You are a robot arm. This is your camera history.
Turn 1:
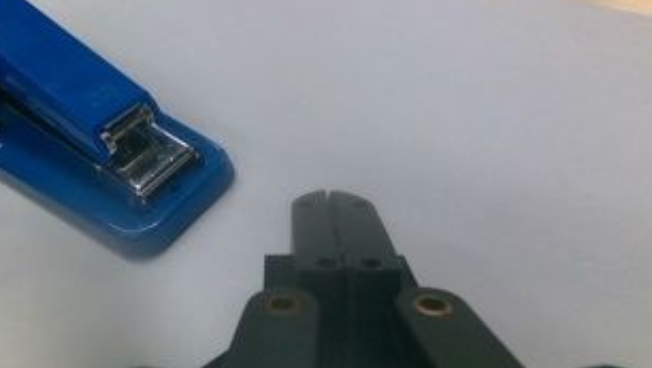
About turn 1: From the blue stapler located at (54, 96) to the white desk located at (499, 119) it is 15.7 cm.
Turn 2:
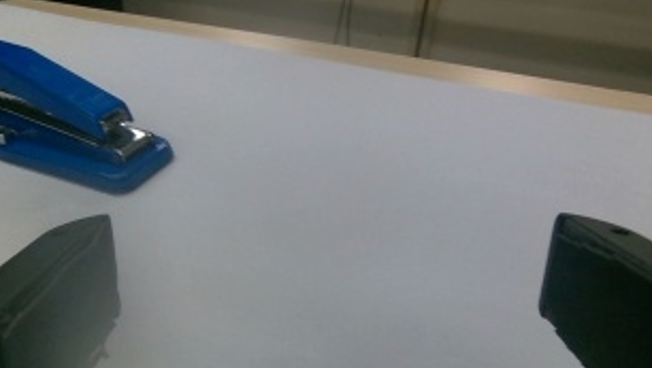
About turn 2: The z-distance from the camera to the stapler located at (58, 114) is 24.2 cm.
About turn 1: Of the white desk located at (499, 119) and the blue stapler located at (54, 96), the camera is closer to the blue stapler.
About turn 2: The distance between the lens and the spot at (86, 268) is 7.6 cm.
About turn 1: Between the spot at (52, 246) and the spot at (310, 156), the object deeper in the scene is the spot at (310, 156).
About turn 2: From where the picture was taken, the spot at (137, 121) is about 30.4 cm away.
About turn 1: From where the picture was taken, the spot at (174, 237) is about 14.4 cm away.
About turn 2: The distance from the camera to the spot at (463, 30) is 143.5 cm.
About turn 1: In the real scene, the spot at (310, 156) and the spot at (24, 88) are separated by 9.6 cm, point to point.
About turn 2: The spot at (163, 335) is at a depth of 17.1 cm.
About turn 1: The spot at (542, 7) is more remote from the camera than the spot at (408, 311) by 17.7 cm.
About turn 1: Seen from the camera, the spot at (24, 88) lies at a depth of 13.7 cm.
